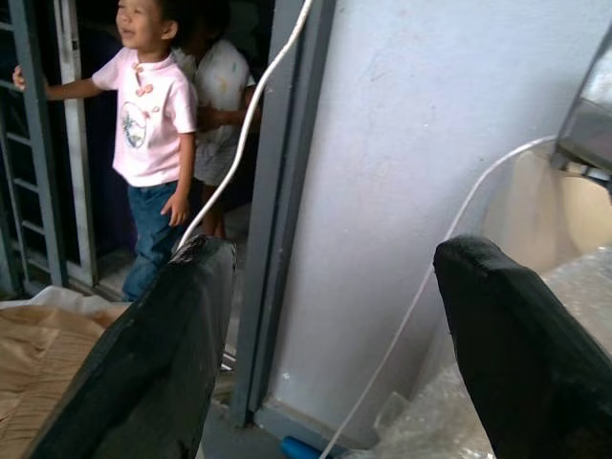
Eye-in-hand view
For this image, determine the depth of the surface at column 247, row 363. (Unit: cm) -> 93.0 cm
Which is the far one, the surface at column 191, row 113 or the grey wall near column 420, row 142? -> the surface at column 191, row 113
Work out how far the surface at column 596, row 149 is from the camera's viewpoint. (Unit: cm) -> 39.3 cm
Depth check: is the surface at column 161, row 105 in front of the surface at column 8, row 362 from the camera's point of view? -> no
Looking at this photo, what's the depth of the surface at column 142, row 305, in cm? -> 6.6 cm
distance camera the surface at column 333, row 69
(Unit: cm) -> 66.6 cm
